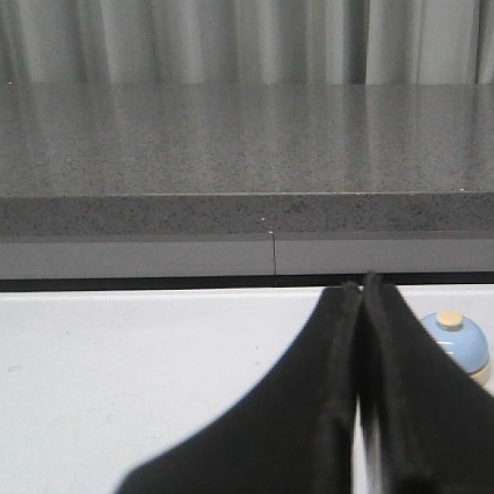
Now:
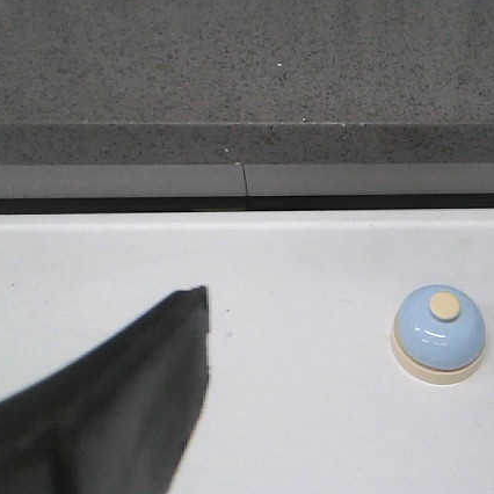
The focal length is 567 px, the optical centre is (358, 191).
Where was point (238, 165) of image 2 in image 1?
[271, 235]
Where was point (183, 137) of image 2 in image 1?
[229, 206]
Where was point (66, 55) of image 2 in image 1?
[139, 164]
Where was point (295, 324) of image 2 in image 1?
hidden
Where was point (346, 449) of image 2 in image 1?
hidden
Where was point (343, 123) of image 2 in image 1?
[358, 192]
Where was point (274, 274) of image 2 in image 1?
[298, 323]
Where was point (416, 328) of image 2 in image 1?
hidden
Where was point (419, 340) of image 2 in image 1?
hidden
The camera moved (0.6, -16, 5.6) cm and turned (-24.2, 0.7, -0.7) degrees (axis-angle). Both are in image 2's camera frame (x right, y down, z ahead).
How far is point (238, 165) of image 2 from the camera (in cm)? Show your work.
In image 1: (271, 235)
Lens distortion: small
Without the rotation = (271, 235) rotated by (24.2, -0.7, 0.7) degrees = (259, -14)
Parallax in y = -14 - 165 = -179 px
Pixels from centre = -14 - 191 = -205 px
Depth = (focal length * move down - pixels from centre * move ahead) / parallax = (567 * (-16) - (-205) * 5.6) / (-179) = (-9072 - (-1148)) / (-179) = -7924 / (-179) = 44.3 cm
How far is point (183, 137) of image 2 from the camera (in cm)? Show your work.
In image 1: (229, 206)
Lens distortion: small
Without the rotation = (229, 206) rotated by (24.2, -0.7, 0.7) degrees = (212, -48)
Parallax in y = -48 - 137 = -185 px
Pixels from centre = -48 - 191 = -239 px
Depth = (focal length * move down - pixels from centre * move ahead) / parallax = (567 * (-16) - (-239) * 5.6) / (-185) = (-9072 - (-1338.4)) / (-185) = -7733.6 / (-185) = 41.8 cm
